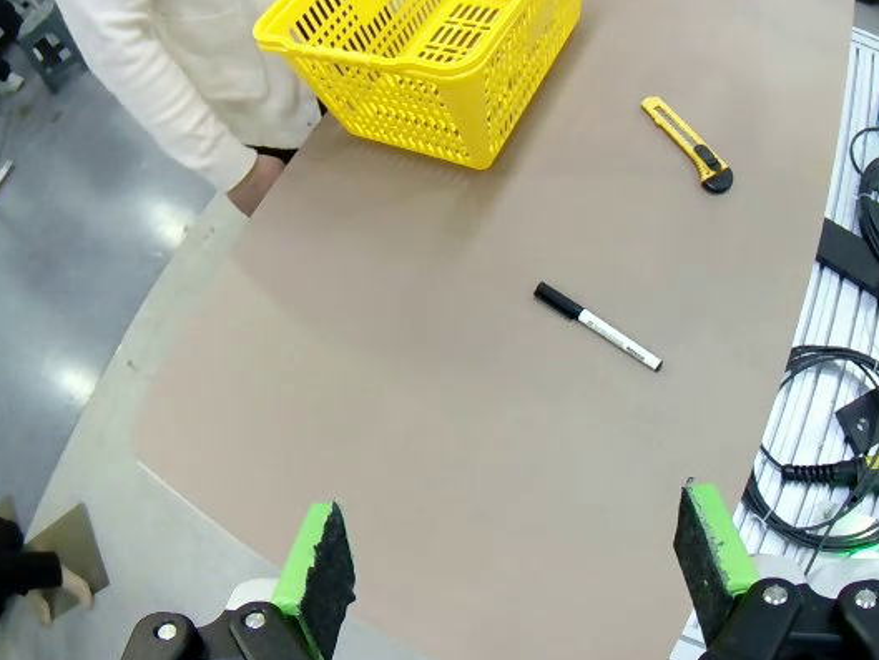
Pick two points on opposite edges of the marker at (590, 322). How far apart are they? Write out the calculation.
True size ~ 13.5 cm
Endpoints: (537, 287), (658, 368)
Size in the image = sqrt((658 - 537)**2 + (368 - 287)**2) = 146 px
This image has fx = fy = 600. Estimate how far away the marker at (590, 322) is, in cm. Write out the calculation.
Depth = focal length * true size / size in the image = 600 * 13.5 / 146 = 55.5 cm
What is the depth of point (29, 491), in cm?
158.0
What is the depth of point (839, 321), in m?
0.657
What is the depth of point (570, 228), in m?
0.593
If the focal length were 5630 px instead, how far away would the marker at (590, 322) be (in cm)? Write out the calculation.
Depth = focal length * true size / size in the image = 5630 * 13.5 / 146 = 520.6 cm
